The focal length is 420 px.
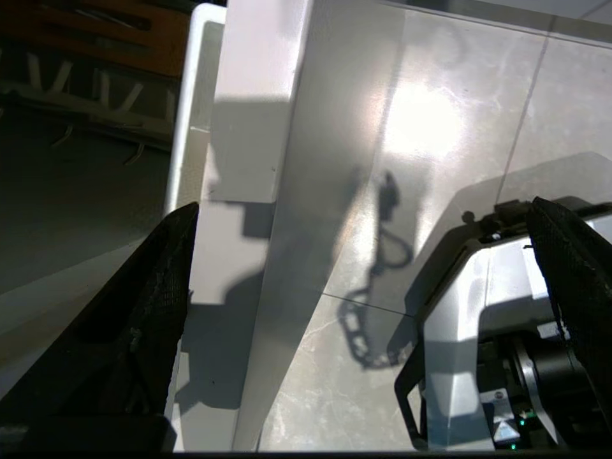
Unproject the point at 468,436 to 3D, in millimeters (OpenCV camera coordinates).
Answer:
(290, 371, 712)

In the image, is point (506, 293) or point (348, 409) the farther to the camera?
point (348, 409)

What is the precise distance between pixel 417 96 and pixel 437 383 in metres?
0.572

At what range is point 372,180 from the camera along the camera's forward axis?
0.932 metres

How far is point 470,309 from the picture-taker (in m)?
0.680

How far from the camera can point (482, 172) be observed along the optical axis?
0.898 metres

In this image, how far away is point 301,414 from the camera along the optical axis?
111.0cm

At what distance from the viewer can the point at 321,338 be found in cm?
102.1

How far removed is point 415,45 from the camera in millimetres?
819

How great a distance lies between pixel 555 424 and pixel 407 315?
37.8 centimetres

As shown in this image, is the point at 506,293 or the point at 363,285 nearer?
the point at 506,293

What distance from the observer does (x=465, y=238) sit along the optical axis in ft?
3.103

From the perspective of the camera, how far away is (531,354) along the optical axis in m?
0.727

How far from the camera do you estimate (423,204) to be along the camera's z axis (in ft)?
3.068

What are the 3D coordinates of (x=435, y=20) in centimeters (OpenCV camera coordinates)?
(25.4, -40.9, 79.7)

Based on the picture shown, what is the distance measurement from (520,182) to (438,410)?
0.527 meters

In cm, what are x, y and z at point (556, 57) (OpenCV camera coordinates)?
(50.7, -34.8, 80.4)

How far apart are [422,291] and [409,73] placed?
0.503m

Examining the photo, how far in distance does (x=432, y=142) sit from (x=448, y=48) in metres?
0.190

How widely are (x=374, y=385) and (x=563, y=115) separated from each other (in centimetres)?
77.0
